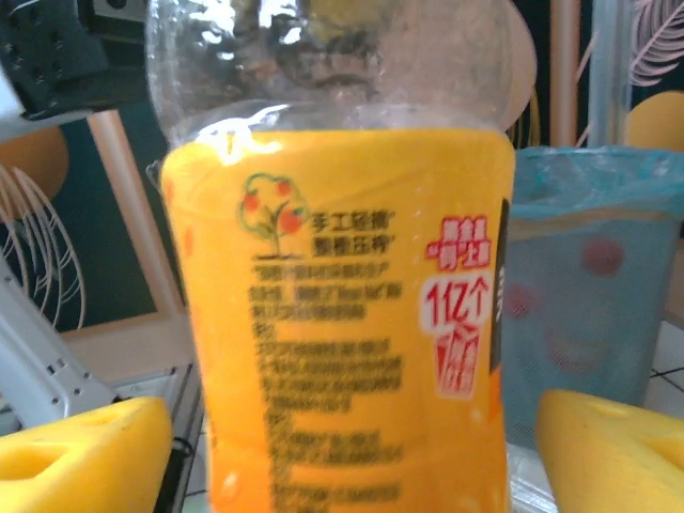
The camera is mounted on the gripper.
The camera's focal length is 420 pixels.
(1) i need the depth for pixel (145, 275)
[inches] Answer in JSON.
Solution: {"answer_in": 26.8}
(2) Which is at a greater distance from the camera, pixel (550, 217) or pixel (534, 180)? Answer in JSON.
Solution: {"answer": "pixel (534, 180)"}
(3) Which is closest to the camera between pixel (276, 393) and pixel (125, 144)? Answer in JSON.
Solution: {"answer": "pixel (276, 393)"}
